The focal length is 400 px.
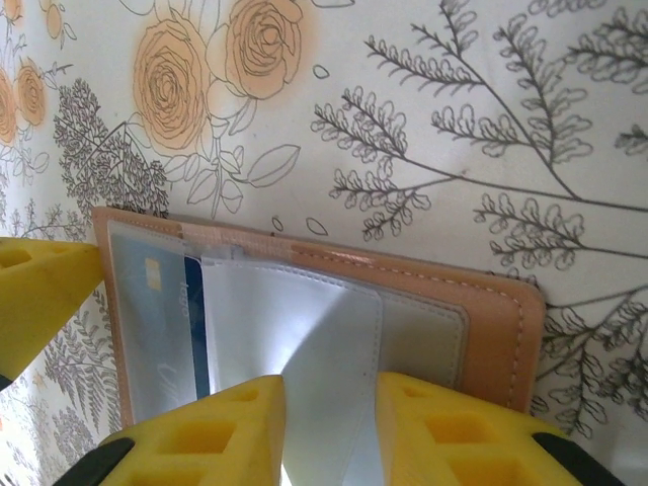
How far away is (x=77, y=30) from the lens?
5.82 inches

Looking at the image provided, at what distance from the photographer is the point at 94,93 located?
15.0 centimetres

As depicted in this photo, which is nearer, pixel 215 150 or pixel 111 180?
pixel 215 150

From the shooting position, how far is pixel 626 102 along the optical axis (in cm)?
6.1

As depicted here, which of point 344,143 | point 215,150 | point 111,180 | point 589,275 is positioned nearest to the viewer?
point 589,275

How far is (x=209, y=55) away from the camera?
0.11 m

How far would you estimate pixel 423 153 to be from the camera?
0.08m

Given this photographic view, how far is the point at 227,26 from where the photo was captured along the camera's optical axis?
10.5cm

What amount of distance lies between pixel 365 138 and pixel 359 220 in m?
0.02

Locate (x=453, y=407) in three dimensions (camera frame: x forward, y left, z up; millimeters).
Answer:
(73, -23, -30)

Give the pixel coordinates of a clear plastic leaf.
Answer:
[324, 344]

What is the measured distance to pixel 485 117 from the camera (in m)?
0.07

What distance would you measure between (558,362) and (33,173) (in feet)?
0.77

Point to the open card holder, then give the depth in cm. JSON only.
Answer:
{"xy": [487, 314], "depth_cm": 7.9}

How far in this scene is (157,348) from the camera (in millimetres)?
152

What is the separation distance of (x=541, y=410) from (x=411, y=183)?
5.3 cm

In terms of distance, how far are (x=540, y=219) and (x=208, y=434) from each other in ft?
0.24

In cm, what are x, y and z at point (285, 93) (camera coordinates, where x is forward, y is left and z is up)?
(9.9, 1.1, 3.7)

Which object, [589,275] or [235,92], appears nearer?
[589,275]
